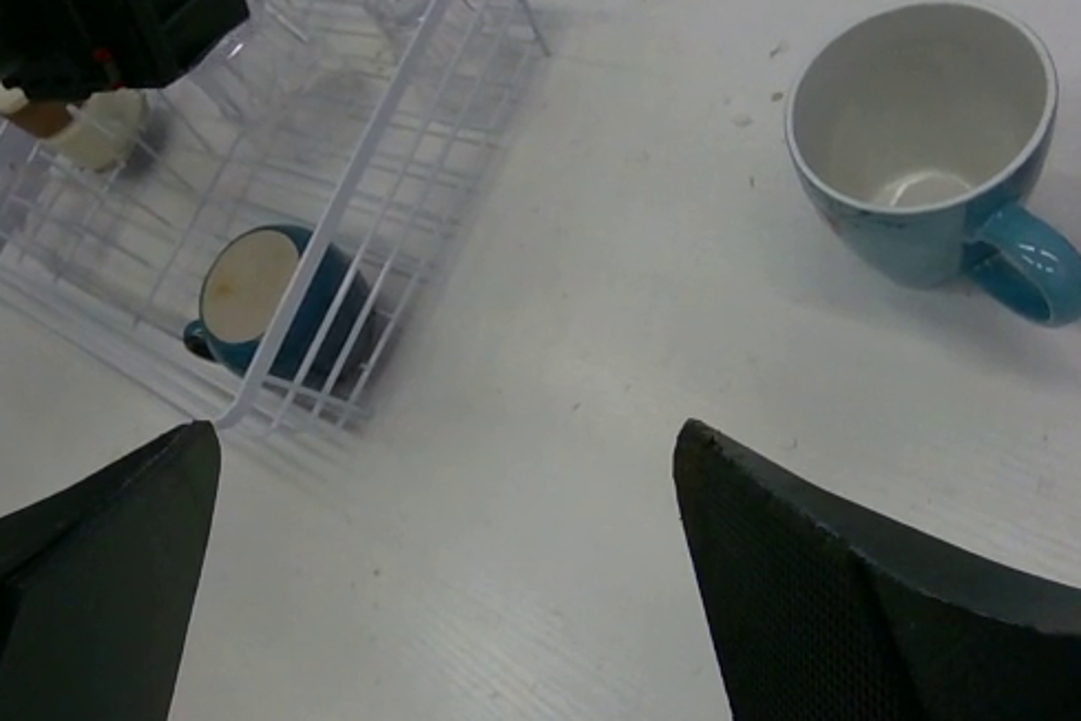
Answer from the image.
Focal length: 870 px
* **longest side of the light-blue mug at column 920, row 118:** 101 mm.
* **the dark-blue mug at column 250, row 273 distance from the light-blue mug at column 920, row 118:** 304 mm.
